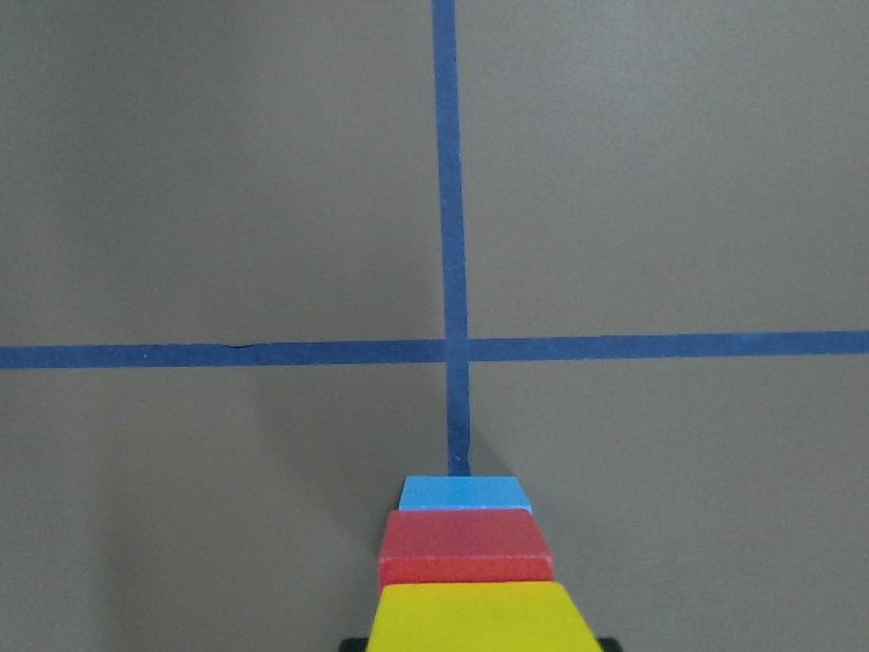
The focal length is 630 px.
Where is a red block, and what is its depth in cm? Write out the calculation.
Position in the image: (439, 544)
Edge pixels: (382, 549), (545, 543)
Apparent size = sqrt((545 - 382)**2 + (549 - 543)**2) = 163 px
Actual size ~ 4.9 cm
Depth = focal length * actual size / apparent size = 630 * 4.9 / 163 = 18.9 cm
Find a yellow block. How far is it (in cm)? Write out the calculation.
Position in the image: (505, 617)
Edge pixels: (376, 616), (581, 616)
Apparent size = 581 - 376 = 205 px
Actual size ~ 5.2 cm
Depth = focal length * actual size / apparent size = 630 * 5.2 / 205 = 16.0 cm
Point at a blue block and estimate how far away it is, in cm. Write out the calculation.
Position in the image: (427, 492)
Edge pixels: (402, 493), (524, 494)
Apparent size = sqrt((524 - 402)**2 + (494 - 493)**2) = 122 px
Actual size ~ 4.8 cm
Depth = focal length * actual size / apparent size = 630 * 4.8 / 122 = 24.8 cm
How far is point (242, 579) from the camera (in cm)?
27.5
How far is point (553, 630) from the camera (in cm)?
15.3
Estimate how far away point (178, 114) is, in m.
0.277
